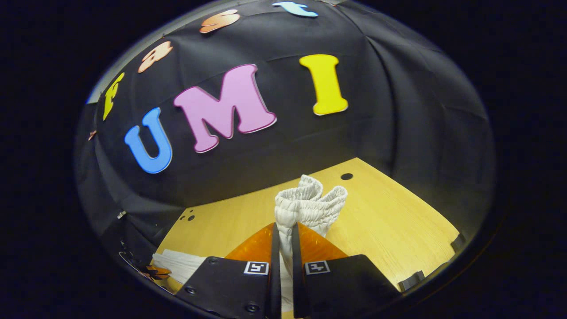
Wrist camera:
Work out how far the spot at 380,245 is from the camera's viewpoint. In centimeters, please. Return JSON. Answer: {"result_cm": 23}
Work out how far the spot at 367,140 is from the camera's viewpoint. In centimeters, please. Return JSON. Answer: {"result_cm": 68}
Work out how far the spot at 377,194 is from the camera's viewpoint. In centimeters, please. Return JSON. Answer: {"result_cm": 40}
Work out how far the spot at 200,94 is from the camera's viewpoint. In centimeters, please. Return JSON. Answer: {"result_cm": 41}
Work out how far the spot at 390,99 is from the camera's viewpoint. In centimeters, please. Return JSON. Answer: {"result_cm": 52}
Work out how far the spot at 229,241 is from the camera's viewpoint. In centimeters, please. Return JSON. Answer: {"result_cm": 43}
